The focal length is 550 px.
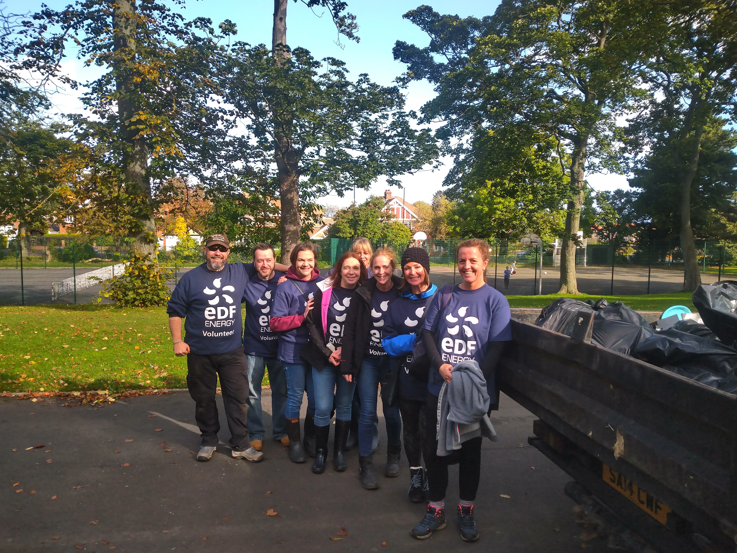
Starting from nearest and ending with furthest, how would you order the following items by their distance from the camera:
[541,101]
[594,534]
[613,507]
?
1. [613,507]
2. [594,534]
3. [541,101]

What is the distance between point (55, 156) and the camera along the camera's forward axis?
14640 mm

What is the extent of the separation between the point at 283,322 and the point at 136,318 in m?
8.59

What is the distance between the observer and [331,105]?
1639 cm

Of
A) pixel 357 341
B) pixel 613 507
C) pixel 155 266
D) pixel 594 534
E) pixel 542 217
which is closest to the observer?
pixel 613 507

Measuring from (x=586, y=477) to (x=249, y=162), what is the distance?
49.7ft

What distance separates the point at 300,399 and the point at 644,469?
3.16 meters

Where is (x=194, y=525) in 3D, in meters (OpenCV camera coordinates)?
(-1.15, 1.65, 3.61)

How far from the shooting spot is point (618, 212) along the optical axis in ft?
137

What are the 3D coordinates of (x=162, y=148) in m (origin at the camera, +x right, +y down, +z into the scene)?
(-5.49, -3.40, 14.51)

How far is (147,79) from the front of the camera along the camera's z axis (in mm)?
14363

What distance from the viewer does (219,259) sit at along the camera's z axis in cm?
477

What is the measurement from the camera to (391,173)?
18376mm

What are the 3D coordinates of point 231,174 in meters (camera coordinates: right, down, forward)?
(-4.12, -3.07, 16.38)

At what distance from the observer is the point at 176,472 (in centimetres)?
444

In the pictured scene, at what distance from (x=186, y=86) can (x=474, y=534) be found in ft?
48.9

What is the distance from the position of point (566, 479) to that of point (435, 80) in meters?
25.3

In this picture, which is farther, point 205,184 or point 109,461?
point 205,184

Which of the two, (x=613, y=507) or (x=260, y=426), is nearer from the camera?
(x=613, y=507)

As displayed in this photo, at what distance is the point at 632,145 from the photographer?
77.1 ft

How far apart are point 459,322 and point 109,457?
331 cm

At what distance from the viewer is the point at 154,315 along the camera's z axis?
1269 centimetres

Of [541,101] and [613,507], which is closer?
[613,507]
